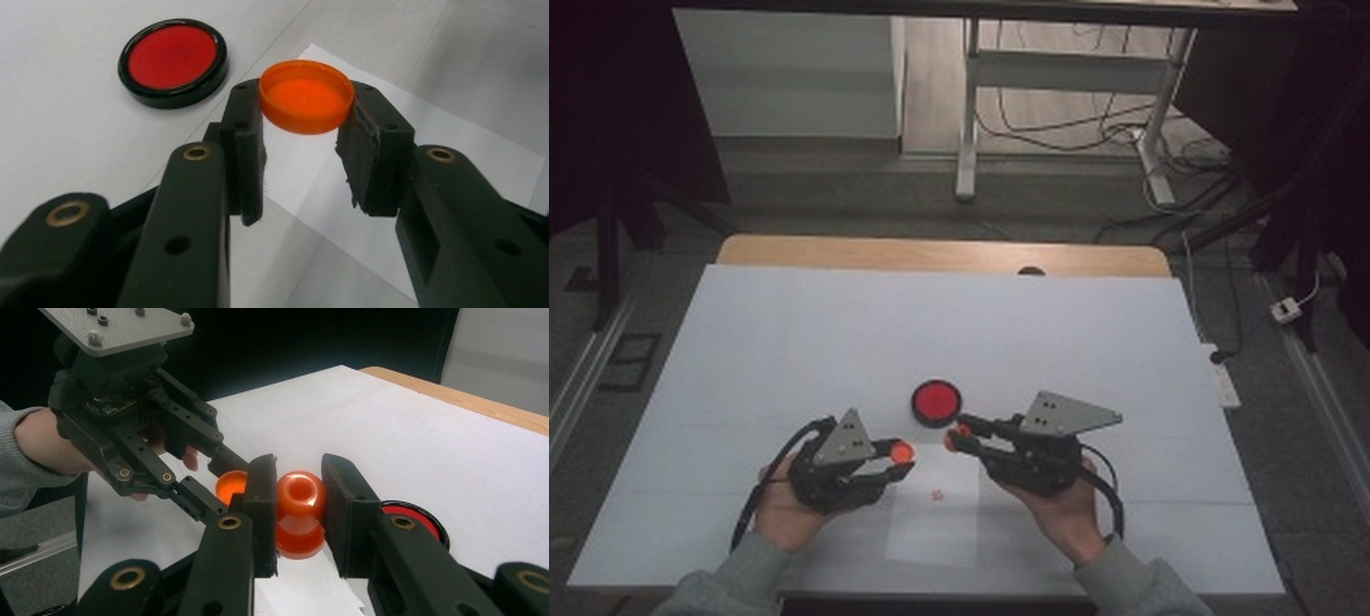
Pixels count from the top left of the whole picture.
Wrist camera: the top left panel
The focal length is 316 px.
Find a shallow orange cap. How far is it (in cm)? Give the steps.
Pixel: (307, 96)
Edges: (261, 97), (353, 97)
Apparent size = 353 − 261 = 92 px
Actual size ≈ 2.5 cm
Depth = focal length × actual size ÷ apparent size = 316 × 2.5 ÷ 92 = 8.6 cm
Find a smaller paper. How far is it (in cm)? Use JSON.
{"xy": [482, 154], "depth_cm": 17.2}
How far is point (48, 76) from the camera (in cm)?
21.0
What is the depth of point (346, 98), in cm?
8.7
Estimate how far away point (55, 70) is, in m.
0.212
